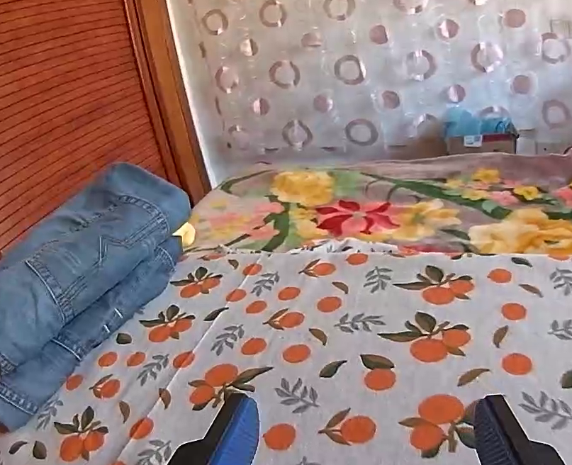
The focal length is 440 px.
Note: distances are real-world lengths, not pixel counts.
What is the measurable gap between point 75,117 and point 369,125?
73.1 centimetres

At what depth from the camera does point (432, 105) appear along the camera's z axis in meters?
1.05

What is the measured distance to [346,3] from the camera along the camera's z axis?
995mm

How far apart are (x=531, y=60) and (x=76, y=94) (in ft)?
3.42

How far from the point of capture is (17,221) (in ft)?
2.34

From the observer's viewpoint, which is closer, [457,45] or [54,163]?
[54,163]

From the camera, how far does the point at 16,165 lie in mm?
712

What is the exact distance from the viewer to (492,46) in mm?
915

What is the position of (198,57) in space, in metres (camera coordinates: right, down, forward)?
(-0.269, -0.511, 1.192)

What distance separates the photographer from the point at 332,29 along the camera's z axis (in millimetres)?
1039

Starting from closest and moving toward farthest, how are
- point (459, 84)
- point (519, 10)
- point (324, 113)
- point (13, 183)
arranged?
point (13, 183), point (519, 10), point (459, 84), point (324, 113)

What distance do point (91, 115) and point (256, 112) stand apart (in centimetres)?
49.1

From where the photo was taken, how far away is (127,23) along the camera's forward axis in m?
0.96

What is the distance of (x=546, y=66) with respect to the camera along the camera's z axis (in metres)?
0.88

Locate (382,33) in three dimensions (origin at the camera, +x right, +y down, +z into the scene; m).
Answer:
(0.219, -0.505, 1.003)

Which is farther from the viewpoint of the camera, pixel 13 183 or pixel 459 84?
pixel 459 84

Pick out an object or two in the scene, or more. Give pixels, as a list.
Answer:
- slatted wooden wardrobe [15,21]
- orange-print sheet [439,376]

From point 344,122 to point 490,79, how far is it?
0.40m
